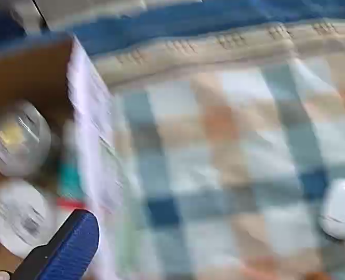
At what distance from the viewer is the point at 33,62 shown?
24.0 centimetres

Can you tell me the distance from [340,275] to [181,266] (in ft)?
0.480

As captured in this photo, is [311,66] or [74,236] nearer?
[74,236]

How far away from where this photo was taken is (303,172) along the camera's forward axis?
26.9cm

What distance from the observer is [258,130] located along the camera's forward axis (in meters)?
0.282

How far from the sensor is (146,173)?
291 millimetres

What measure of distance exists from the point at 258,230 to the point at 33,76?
23.8 cm

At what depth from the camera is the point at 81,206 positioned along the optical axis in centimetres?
25.7

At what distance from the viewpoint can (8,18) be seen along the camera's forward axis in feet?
2.415

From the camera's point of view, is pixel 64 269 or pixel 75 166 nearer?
pixel 64 269

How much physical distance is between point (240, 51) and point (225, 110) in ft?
0.207

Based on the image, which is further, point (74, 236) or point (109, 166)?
point (109, 166)

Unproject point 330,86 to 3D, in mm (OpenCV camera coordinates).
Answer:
(154, -52, 281)

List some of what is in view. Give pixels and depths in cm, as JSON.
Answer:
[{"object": "cloth", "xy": [275, 129], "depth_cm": 28.0}]

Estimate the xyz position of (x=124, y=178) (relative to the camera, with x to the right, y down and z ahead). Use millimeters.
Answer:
(-45, 36, 293)

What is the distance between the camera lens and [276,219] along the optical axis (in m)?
0.264

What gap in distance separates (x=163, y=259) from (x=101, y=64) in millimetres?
199

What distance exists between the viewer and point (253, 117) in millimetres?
285
